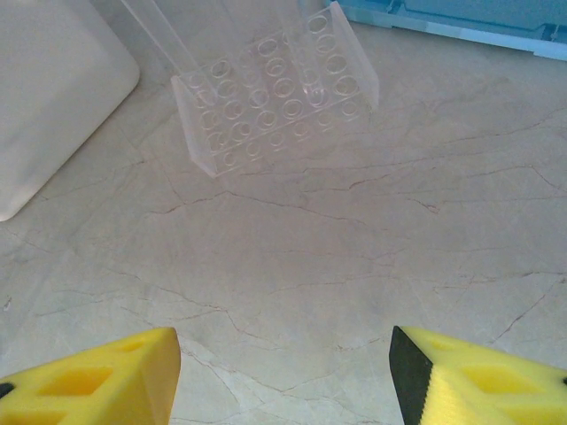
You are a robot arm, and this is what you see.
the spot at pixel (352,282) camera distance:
22.1 cm.
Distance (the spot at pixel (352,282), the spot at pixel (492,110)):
14.8 cm.
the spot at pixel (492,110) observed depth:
23.0 cm.
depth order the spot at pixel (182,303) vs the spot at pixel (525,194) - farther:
The spot at pixel (182,303).
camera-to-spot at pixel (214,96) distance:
26.2 cm.
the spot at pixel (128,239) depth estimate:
27.0 cm.
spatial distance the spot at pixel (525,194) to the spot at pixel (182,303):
23.5 cm.
